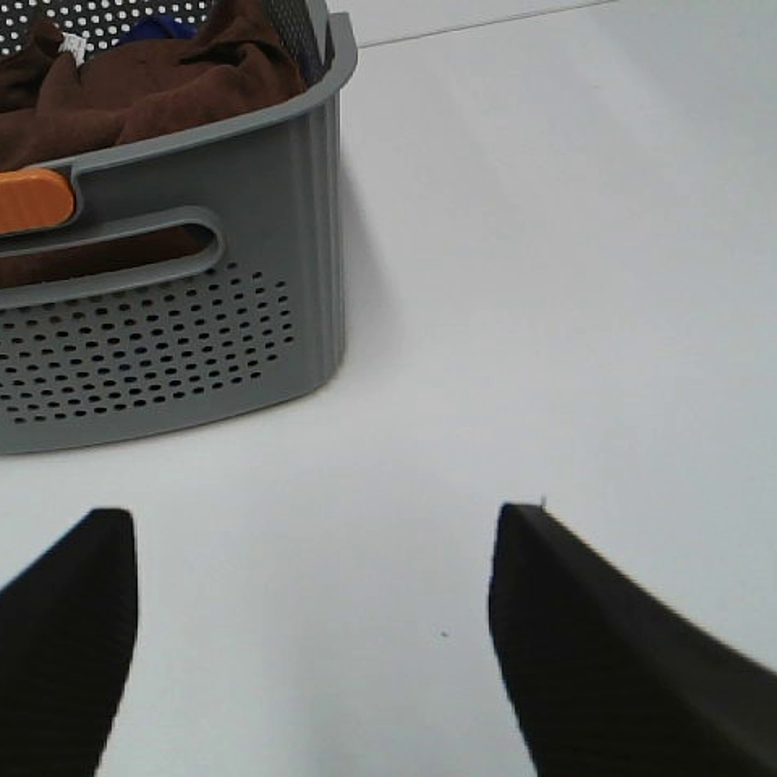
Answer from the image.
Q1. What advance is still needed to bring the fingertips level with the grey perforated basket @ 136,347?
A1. 26.1 cm.

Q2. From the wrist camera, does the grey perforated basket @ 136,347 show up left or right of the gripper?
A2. Left.

